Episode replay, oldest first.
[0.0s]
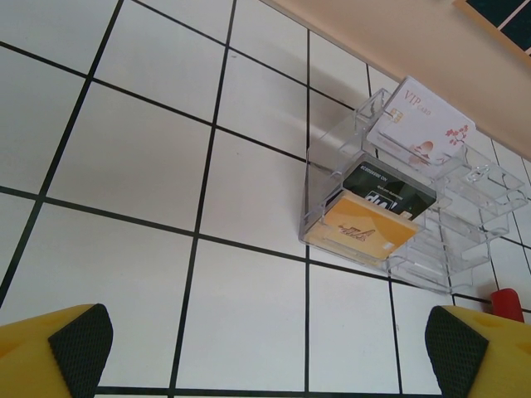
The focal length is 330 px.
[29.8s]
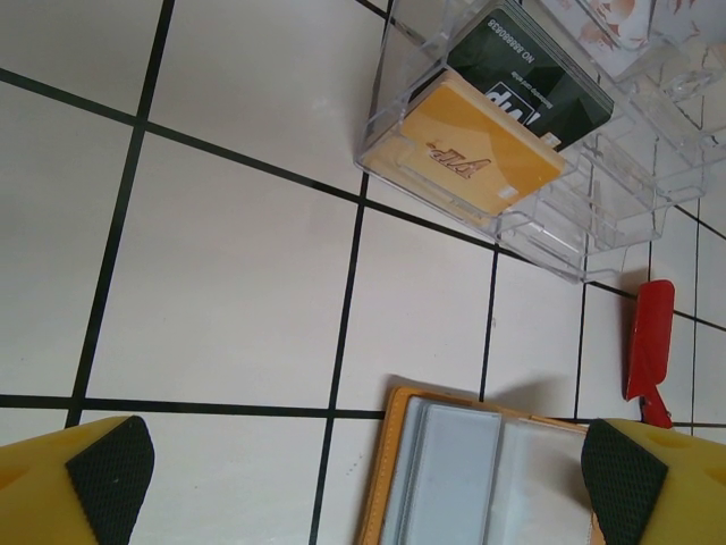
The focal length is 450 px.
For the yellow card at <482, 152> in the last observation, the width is 0.059m.
